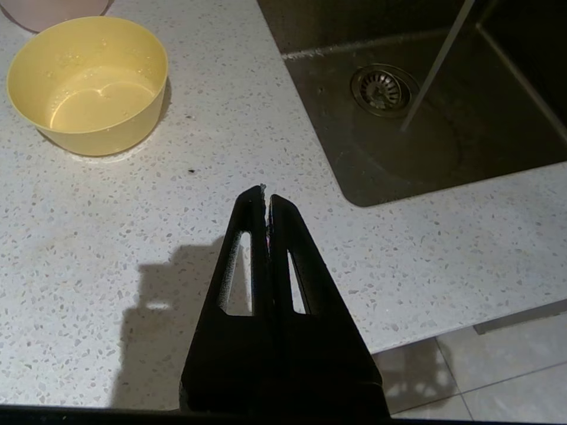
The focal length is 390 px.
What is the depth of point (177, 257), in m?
0.279
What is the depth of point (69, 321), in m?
0.254
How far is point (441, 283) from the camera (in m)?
0.272
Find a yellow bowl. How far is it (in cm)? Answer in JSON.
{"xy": [88, 82], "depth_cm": 35.7}
